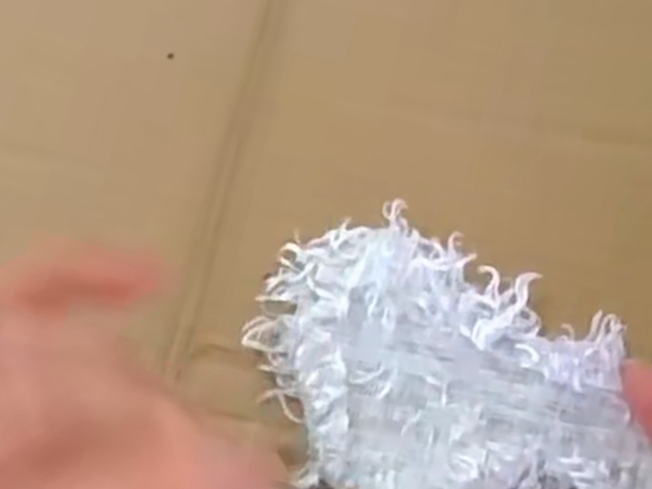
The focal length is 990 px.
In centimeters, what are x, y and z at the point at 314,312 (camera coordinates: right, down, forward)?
(-0.3, 1.9, 27.7)

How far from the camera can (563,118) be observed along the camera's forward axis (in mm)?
323

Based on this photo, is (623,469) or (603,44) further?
(603,44)

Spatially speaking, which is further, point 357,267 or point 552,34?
point 552,34

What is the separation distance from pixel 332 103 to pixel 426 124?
3.2 centimetres

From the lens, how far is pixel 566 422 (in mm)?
268

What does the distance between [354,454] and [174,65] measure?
0.14m

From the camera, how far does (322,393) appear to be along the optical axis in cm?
26.7

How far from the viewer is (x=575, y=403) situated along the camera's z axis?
0.27 metres

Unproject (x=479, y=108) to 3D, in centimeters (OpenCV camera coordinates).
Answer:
(5.1, -4.6, 32.8)

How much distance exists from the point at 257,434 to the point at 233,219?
68mm

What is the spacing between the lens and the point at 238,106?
31.9 centimetres

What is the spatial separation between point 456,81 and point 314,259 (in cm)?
8.9

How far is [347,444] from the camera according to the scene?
26.4 centimetres

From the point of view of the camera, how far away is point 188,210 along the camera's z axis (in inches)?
11.94

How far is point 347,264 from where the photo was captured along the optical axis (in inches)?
11.07

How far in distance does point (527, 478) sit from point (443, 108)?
0.13 metres

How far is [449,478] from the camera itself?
25.8 centimetres

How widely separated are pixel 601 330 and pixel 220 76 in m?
0.14

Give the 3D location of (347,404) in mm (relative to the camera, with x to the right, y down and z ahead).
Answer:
(6, 43, 268)
